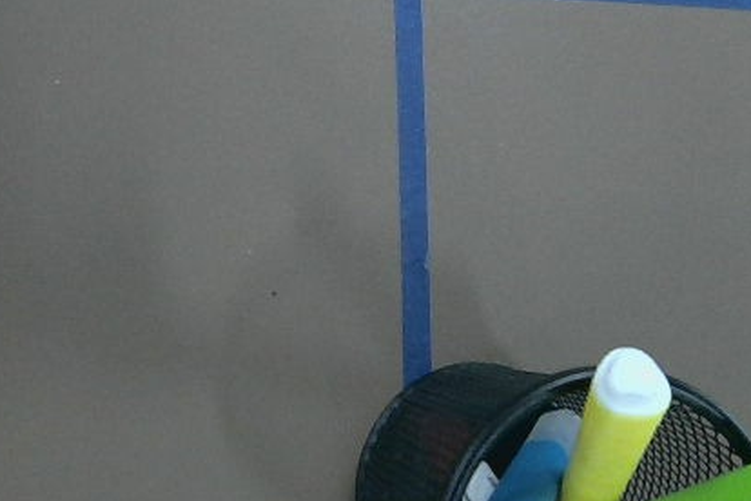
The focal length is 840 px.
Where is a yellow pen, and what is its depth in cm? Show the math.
Pixel: (628, 400)
Endpoints: (580, 433), (642, 454)
Apparent span = sqrt((642 - 580)^2 + (454 - 433)^2) = 65 px
Physical span: about 1.4 cm
Distance from the camera = focal length * physical span / apparent span = 840 * 1.4 / 65 = 18.1 cm
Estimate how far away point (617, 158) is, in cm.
31.0
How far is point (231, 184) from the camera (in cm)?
27.6
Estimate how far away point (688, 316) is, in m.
0.31
